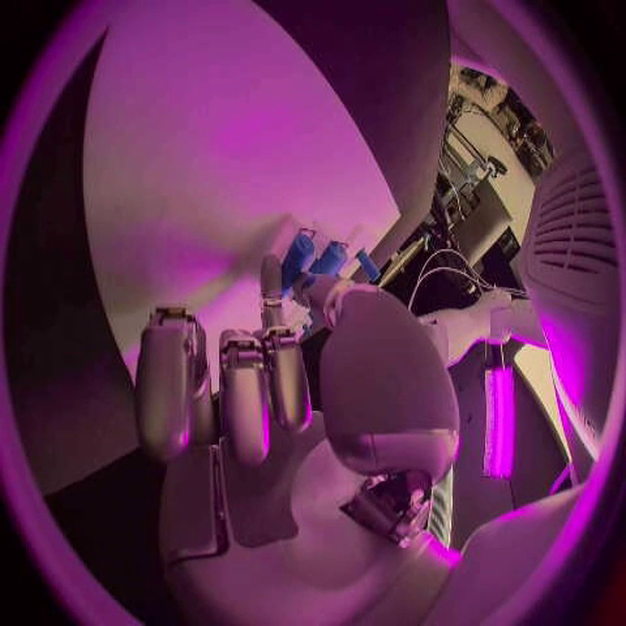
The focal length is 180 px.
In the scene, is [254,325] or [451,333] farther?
[451,333]

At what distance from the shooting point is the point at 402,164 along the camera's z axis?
163mm

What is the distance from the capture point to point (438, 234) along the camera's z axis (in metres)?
0.608

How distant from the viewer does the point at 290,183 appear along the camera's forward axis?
95 mm

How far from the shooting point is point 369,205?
18.6cm

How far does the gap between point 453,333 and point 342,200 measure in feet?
1.207

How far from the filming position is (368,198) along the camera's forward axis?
0.565 ft

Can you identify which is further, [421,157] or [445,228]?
[445,228]

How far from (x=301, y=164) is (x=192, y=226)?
0.218 feet

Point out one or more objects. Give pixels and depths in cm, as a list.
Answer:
- board (197, 171): 5.5 cm

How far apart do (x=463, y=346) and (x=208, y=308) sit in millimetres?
496

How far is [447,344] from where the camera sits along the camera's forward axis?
0.316 metres

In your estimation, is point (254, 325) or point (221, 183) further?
point (254, 325)

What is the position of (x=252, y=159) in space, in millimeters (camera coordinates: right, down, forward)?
(-27, -58, 69)

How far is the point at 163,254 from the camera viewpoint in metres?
0.068

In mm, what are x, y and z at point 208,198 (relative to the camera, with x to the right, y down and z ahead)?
(-48, -42, 68)

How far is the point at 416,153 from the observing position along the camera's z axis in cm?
16.3

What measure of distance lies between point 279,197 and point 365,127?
2.93 inches
